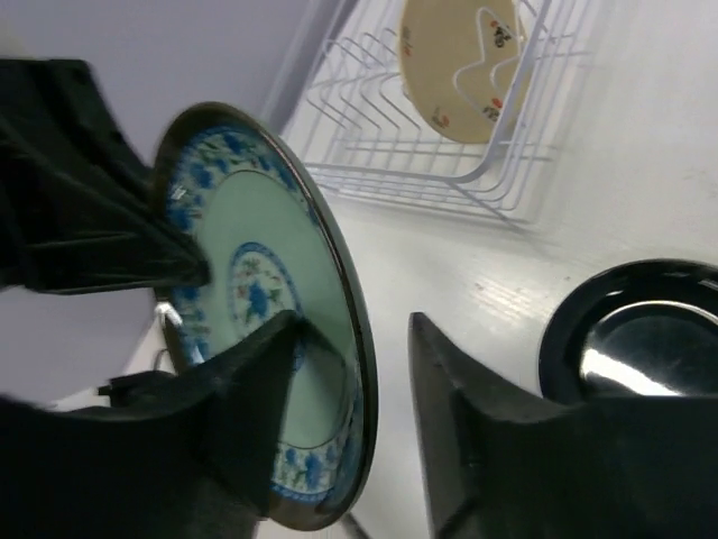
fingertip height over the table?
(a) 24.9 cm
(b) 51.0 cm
a
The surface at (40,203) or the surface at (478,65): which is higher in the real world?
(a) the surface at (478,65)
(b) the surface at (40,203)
b
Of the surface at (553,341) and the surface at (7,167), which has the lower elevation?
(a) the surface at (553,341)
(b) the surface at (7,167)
a
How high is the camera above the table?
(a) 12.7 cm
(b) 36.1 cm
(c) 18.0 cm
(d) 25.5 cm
b
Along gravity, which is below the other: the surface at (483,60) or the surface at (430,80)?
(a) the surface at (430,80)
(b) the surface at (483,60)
b
